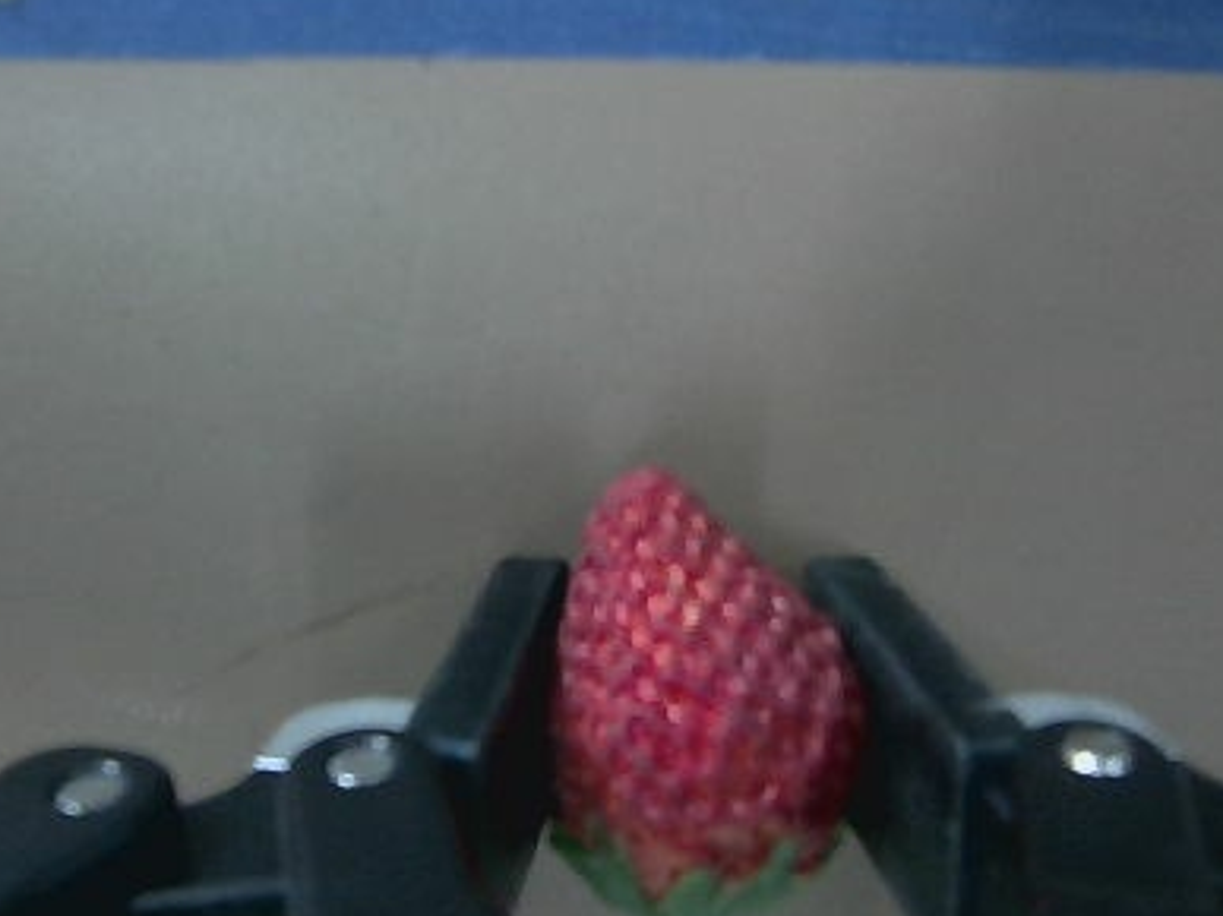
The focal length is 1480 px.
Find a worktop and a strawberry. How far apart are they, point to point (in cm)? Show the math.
Worktop: at (178, 358), depth ≈ 14.4 cm
Strawberry: at (706, 677), depth ≈ 12.8 cm
Gap across the image ≈ 5.7 cm
Depth gap = 14.4 − 12.8 = 1.6 cm
Total distance = √(gap across the image² + depth gap²) = √(5.7² + 1.6²) = 5.9 cm
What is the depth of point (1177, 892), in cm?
8.9
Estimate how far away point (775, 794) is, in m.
0.126
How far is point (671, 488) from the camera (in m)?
0.143
